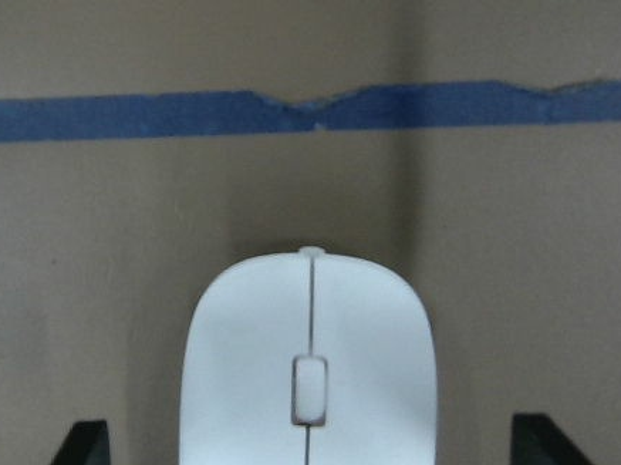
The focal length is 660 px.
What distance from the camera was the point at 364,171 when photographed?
15.2 centimetres

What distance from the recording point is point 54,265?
15.8 cm

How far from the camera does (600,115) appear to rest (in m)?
0.15

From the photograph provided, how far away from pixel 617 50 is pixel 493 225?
0.150ft

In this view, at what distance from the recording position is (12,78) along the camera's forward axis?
5.63 inches

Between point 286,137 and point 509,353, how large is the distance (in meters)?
0.08

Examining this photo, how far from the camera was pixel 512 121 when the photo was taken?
14.9 cm

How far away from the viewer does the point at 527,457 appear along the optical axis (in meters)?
0.14

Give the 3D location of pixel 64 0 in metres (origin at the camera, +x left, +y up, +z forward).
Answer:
(0.053, 0.050, 0.138)

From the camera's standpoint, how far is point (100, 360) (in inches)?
6.56

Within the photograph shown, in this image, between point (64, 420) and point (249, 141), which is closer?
point (249, 141)

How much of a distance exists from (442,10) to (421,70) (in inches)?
0.52

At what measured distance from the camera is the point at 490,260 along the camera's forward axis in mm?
160

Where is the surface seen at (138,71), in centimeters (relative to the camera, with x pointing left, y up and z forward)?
(3.8, 3.6, 14.3)

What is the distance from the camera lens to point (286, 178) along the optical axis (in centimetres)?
15.2

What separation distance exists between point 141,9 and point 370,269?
0.08 metres

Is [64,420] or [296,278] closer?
[296,278]

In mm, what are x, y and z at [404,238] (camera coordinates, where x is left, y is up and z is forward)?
(-22, -1, 158)

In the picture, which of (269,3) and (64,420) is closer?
(269,3)

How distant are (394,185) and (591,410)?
0.254ft

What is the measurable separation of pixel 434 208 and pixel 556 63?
41 mm
